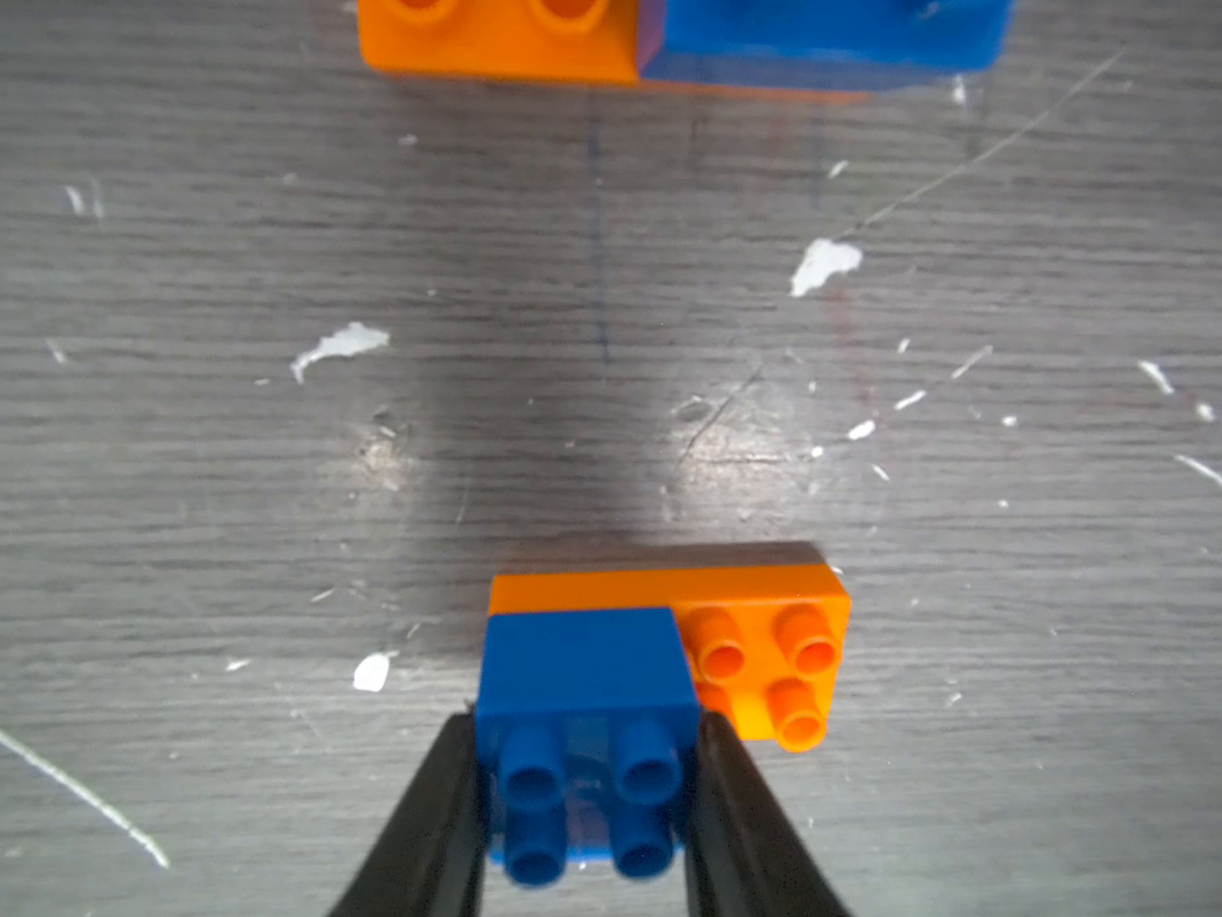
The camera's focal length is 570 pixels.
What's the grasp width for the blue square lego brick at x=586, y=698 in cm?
2.9 cm

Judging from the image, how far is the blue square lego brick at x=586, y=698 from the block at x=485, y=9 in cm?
7.9 cm

